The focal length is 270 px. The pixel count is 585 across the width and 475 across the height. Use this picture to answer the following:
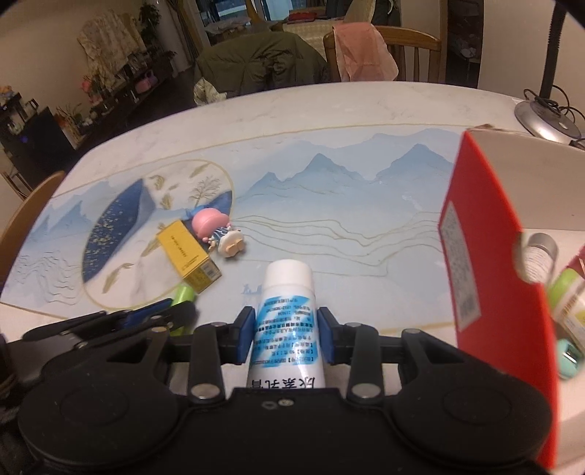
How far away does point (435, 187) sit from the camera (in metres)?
0.268

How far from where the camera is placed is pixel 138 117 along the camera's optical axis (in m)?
2.765

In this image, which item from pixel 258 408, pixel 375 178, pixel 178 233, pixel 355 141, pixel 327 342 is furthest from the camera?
pixel 355 141

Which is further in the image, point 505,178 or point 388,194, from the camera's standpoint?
point 388,194

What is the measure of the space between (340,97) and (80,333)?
1.626 feet

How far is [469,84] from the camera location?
6.310 feet

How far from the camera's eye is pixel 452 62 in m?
2.142

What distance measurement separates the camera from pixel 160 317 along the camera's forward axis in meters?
0.184

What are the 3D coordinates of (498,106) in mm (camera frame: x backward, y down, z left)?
(-358, -283, -414)

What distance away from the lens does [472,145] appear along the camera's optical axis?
14.2 centimetres

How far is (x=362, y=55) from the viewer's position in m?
0.799

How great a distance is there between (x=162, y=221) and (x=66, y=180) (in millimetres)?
479

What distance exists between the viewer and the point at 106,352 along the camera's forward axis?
0.069 meters

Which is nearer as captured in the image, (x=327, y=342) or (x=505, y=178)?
(x=327, y=342)

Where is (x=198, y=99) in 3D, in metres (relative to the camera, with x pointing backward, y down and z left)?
(-1.077, -0.693, 0.409)

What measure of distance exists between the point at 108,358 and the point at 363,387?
0.240ft

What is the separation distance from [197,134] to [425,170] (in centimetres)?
37.8

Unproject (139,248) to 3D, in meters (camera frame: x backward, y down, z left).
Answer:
(-0.304, -0.002, 0.184)

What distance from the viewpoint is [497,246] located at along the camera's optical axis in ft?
0.404

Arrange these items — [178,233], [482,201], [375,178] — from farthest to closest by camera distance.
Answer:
[375,178] > [178,233] > [482,201]

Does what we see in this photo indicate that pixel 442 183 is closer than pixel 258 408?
No

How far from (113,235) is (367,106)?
44.1cm

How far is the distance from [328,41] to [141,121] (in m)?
2.761
